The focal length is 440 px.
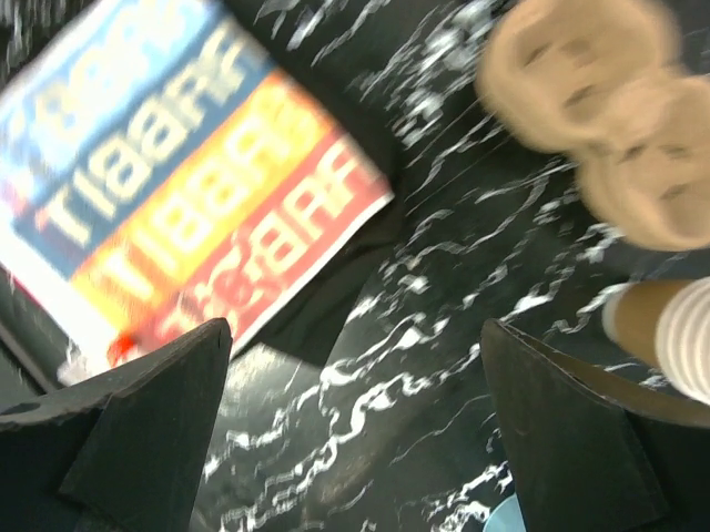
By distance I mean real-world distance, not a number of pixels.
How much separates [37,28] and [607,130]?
460 millimetres

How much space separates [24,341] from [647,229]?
518 mm

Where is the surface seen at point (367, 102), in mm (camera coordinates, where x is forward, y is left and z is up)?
(367, -7, 143)

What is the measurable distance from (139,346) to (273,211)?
0.466ft

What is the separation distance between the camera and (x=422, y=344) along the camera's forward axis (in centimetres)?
38.3

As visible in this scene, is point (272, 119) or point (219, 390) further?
point (272, 119)

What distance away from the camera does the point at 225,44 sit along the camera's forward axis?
0.33 m

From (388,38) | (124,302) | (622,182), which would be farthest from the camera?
(388,38)

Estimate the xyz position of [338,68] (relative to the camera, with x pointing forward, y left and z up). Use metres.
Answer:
(0.365, 0.017, 0.171)

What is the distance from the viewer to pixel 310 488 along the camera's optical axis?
394 millimetres

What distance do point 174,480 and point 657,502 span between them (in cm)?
9.9

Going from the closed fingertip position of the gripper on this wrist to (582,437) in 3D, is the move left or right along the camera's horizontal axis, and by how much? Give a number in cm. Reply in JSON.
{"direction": "right", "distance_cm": 4.5}

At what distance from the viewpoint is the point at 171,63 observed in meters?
0.33

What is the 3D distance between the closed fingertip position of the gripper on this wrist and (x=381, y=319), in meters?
0.23

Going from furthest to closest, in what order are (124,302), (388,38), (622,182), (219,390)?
(388,38), (124,302), (622,182), (219,390)

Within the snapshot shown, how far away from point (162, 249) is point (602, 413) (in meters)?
0.32

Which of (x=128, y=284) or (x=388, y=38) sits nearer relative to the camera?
(x=128, y=284)

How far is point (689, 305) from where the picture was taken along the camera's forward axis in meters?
0.28

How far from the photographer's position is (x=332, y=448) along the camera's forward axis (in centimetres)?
39.1

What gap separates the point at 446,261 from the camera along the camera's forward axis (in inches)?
14.85

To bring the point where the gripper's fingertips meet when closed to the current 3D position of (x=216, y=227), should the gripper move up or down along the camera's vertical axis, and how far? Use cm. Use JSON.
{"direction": "up", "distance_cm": 5.2}

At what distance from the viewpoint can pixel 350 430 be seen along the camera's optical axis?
0.39 meters

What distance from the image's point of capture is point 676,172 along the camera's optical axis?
13.13 inches

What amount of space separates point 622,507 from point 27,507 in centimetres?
9.1

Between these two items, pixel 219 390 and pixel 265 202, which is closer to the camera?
pixel 219 390

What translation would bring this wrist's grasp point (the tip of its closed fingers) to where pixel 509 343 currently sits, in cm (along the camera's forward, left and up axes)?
(-2.8, -4.4, -0.1)

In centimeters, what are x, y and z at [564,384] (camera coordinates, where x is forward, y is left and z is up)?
(9.0, -4.3, -2.4)
